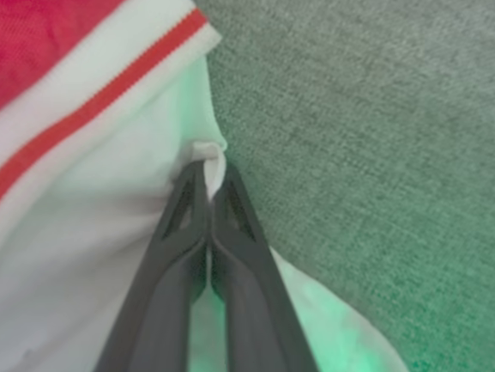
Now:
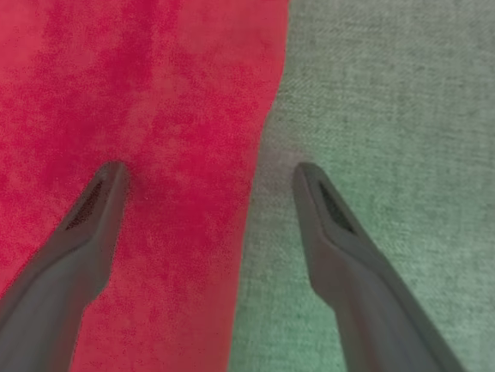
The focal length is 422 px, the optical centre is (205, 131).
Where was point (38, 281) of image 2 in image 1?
on the gripper
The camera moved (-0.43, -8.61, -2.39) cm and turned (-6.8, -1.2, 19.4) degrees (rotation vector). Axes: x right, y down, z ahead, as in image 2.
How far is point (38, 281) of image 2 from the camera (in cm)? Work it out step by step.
Same point in image 1: it moves with the camera, so can't triangulate
Depth by eye ≈ 7.1 cm
